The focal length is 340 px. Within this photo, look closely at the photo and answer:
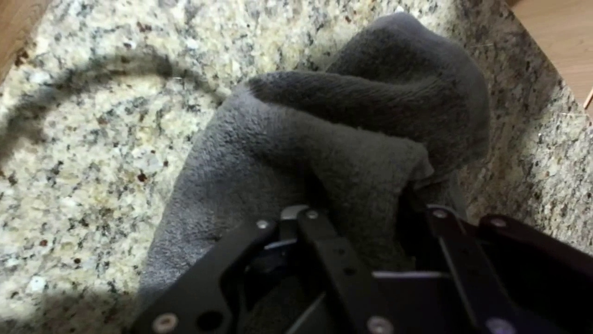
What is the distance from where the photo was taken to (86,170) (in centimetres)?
20.0

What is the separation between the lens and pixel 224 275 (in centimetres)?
9.3

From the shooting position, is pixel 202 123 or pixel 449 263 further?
pixel 202 123

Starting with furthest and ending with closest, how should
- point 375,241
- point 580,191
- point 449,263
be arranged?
point 580,191 > point 375,241 > point 449,263

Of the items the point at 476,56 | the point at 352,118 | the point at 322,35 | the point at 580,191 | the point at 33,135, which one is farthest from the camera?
the point at 580,191

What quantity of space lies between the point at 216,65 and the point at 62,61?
0.086 meters

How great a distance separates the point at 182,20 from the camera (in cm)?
21.4

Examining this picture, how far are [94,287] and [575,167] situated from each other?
468mm

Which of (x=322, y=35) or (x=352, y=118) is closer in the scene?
(x=352, y=118)

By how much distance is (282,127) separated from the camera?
0.153 meters

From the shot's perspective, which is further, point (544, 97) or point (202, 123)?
point (544, 97)

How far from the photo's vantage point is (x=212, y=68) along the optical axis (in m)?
0.223

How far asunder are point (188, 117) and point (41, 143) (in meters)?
0.081

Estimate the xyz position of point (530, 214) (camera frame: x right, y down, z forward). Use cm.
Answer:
(24.1, 4.9, 35.4)

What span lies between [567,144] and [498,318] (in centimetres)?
38.7

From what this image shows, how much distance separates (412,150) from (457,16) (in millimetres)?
208

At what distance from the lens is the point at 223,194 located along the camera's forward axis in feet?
0.530

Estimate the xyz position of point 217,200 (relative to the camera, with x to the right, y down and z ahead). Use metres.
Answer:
(-0.039, 0.015, 0.162)

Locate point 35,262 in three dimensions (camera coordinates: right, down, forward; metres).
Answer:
(-0.150, 0.054, 0.195)

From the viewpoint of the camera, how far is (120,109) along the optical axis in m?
0.205

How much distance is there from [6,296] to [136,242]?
71 millimetres

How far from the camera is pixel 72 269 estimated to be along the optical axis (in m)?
0.201

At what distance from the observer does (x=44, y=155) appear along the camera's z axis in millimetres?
193
